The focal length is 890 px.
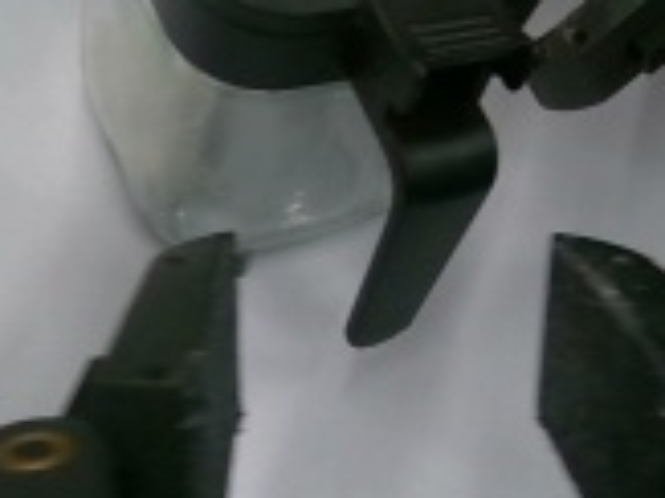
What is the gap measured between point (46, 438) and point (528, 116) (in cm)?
20.6

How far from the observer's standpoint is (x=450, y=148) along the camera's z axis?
0.461ft

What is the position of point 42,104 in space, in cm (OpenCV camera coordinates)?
(-7.1, -3.5, 21.5)

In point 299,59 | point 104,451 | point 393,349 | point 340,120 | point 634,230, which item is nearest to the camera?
point 104,451

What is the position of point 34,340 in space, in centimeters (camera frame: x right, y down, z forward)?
(-6.4, 2.0, 18.7)

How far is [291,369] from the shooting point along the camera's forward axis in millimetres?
199

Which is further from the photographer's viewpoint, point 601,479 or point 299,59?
point 299,59

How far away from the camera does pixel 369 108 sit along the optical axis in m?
0.146

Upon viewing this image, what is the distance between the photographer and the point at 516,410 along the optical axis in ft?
0.689

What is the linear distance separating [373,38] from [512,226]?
0.108 meters

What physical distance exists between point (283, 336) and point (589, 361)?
117 mm

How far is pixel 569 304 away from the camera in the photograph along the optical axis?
0.098 meters

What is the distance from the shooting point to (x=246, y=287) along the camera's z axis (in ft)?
0.676

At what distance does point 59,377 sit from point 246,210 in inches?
2.18

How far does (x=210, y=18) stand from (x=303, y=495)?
0.102 metres

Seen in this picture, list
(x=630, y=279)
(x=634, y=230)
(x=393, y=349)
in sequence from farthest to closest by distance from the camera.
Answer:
(x=634, y=230) → (x=393, y=349) → (x=630, y=279)

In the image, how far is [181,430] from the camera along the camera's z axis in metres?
0.074

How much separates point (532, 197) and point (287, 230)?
0.071m

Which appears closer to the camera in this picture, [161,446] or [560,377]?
[161,446]

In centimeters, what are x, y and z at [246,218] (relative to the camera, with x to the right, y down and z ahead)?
(-2.0, -0.7, 20.5)

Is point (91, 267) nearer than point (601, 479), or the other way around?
point (601, 479)

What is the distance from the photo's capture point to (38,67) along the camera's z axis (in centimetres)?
22.0

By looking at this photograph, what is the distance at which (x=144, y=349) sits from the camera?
81 mm
